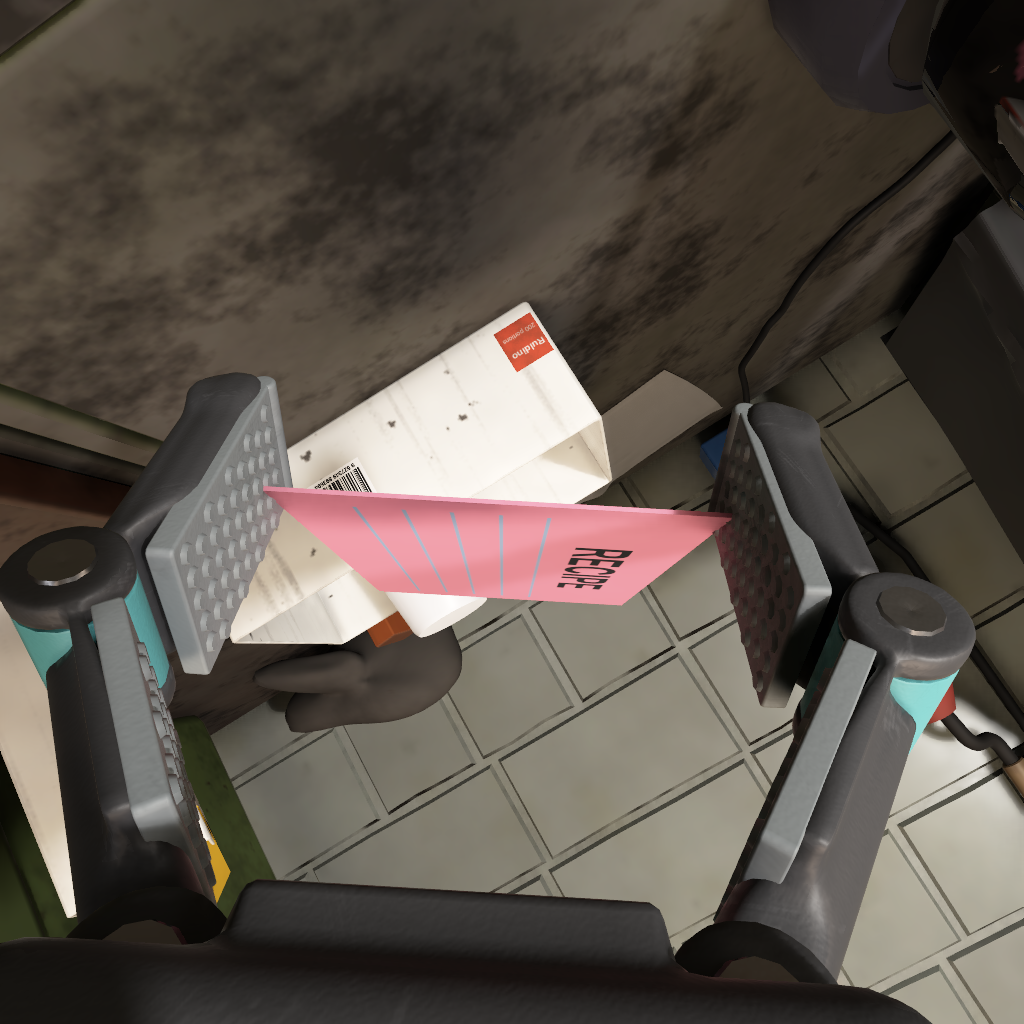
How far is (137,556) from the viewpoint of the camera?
4.19 inches

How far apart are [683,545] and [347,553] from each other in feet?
0.26

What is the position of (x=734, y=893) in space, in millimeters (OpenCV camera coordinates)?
(22, 37, 80)

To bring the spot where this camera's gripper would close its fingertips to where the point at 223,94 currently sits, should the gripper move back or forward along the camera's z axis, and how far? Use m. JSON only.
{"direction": "forward", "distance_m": 0.062}

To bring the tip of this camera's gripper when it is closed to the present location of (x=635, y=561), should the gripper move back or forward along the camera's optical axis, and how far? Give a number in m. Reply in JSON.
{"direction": "forward", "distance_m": 0.040}

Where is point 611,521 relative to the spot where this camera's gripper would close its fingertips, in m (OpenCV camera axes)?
(0.019, 0.008, 0.003)

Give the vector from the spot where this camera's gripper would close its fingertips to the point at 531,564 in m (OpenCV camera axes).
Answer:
(0.007, 0.018, 0.052)

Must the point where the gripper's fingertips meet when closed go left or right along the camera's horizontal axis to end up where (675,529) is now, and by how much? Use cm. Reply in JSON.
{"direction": "right", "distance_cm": 3.1}

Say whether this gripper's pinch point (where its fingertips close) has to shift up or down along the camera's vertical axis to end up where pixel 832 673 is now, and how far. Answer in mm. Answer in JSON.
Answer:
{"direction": "down", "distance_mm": 24}

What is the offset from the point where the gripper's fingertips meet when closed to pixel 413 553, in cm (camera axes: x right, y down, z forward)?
(-2.0, 1.6, 4.6)

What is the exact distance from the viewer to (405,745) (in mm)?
929

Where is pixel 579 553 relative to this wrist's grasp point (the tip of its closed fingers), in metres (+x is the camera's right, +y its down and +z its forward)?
(0.016, 0.015, 0.034)

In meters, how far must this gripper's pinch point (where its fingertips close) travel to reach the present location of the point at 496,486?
0.38

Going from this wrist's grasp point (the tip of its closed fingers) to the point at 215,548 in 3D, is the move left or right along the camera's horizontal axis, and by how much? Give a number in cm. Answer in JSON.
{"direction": "left", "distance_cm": 4.0}

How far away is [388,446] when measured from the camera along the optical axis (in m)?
0.38

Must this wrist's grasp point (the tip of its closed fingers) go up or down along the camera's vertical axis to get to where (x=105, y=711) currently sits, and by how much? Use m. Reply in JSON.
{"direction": "down", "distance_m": 0.027}

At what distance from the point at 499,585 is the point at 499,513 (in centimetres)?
9.1

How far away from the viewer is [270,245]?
0.840ft

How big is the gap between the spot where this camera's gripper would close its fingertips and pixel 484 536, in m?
0.03

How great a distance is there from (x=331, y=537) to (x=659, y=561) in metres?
0.07
